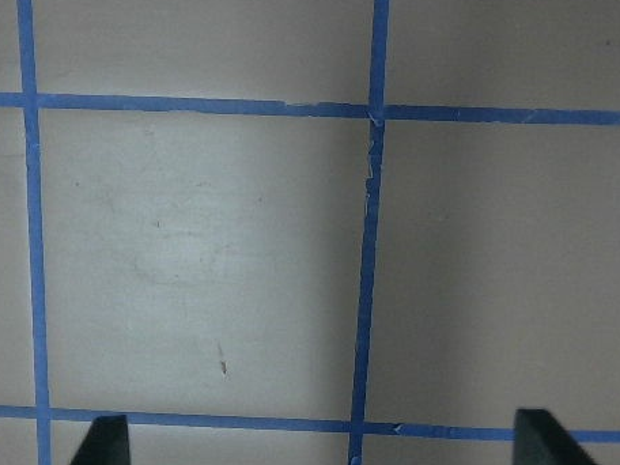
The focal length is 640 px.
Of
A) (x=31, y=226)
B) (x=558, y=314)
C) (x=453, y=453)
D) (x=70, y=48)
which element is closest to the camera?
(x=70, y=48)

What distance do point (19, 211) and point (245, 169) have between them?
0.548ft

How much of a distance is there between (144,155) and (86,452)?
34.2 centimetres

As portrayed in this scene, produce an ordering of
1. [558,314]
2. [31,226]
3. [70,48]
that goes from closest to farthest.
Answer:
[70,48]
[31,226]
[558,314]

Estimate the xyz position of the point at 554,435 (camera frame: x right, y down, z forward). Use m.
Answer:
(0.046, 0.039, 0.126)

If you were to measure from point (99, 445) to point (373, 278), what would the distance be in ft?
1.180

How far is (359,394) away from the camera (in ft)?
1.634

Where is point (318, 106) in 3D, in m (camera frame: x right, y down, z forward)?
(0.006, -0.086, 0.434)

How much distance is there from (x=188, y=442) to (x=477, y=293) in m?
0.252

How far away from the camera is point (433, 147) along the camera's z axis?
44.4 centimetres

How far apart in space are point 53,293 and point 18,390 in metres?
0.088

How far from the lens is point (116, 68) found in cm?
42.2

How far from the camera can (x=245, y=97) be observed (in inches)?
16.96

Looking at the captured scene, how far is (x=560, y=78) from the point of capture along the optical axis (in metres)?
0.432

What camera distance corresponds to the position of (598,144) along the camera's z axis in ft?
1.463

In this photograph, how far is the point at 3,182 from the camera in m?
0.444

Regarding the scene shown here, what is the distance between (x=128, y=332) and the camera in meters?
0.479

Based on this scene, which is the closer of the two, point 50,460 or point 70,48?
point 70,48

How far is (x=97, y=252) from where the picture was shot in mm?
461

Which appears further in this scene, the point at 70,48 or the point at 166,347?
the point at 166,347

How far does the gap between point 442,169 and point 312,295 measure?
13.1cm

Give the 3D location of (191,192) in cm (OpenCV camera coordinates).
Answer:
(-8.5, -2.9, 44.9)
